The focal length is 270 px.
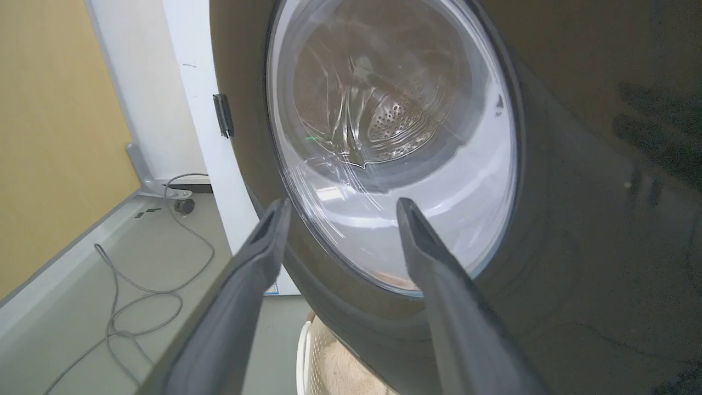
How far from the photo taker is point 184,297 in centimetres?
68.2

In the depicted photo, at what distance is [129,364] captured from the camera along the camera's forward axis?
0.540m

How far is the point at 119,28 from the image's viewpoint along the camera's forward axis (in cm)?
77.5

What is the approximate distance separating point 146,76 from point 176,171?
1.170 ft

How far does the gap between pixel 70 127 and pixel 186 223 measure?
42.8 cm

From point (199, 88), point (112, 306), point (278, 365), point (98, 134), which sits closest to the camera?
point (199, 88)

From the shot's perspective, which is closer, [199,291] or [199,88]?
[199,88]

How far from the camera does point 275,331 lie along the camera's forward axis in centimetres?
59.6

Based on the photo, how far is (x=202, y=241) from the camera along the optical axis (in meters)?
0.860

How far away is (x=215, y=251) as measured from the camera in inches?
32.20

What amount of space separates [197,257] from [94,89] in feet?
1.995

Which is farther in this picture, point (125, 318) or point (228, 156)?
point (125, 318)

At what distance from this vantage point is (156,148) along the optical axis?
998mm

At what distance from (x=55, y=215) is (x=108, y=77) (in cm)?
46.0

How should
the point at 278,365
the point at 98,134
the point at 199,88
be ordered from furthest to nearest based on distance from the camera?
the point at 98,134 → the point at 278,365 → the point at 199,88

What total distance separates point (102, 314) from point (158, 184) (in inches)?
20.67

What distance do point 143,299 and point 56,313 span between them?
222 mm

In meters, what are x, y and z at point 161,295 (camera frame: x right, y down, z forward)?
(-0.485, 0.270, 0.688)

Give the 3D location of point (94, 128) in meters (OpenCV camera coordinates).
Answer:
(-0.784, -0.199, 0.798)

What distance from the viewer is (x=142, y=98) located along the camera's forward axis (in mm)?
895

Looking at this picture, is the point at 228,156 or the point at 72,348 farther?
the point at 72,348

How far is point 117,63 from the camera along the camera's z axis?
82.9cm

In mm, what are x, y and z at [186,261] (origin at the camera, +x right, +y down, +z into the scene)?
(-476, 206, 787)
